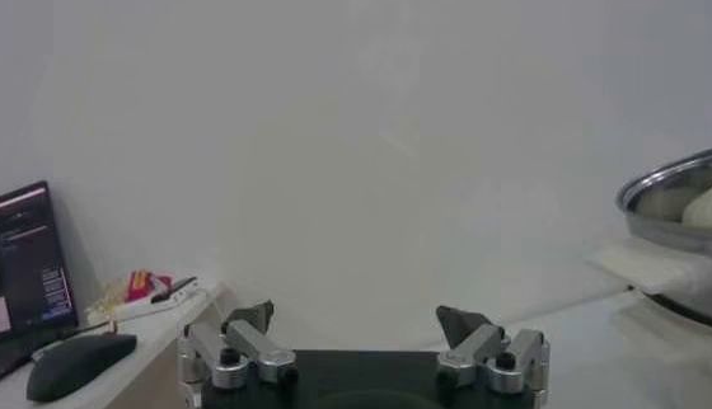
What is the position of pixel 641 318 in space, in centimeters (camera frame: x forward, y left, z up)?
(35.4, -23.8, -9.5)

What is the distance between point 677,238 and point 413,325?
43.3 cm

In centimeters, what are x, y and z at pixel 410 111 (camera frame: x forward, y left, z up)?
(63.1, -8.0, 13.9)

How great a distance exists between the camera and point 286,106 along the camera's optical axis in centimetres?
64.3

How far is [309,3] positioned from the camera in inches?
24.33

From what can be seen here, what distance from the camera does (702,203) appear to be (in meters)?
0.42

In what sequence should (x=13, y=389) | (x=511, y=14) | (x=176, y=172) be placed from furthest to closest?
1. (x=176, y=172)
2. (x=511, y=14)
3. (x=13, y=389)

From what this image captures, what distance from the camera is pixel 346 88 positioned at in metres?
0.63

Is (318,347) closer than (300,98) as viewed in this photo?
No

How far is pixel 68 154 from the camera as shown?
0.68 meters

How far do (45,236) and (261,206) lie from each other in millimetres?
381

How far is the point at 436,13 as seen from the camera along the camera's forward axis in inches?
23.96

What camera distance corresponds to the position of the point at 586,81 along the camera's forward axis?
0.61 m

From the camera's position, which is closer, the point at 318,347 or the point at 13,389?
the point at 13,389

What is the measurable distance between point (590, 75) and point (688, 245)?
0.39m

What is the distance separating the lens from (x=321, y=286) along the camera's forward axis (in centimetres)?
67.9

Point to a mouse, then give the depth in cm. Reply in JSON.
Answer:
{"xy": [78, 360], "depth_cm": 41.6}

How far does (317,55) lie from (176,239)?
377mm
